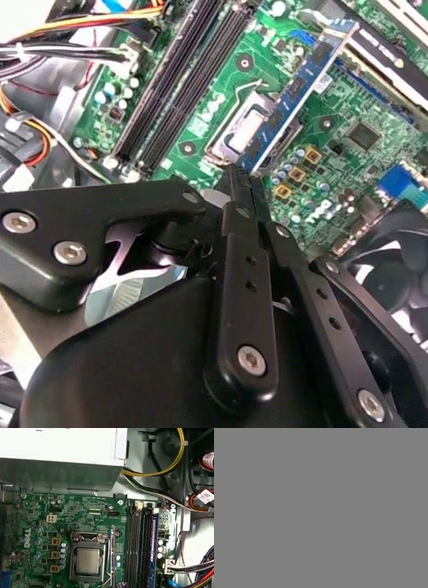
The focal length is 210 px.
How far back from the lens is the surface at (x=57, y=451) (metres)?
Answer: 0.140 m.
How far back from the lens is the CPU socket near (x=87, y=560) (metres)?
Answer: 0.272 m.
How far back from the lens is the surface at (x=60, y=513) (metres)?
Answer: 0.279 m.
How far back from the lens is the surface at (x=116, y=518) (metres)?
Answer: 0.283 m.
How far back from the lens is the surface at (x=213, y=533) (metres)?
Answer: 0.305 m.
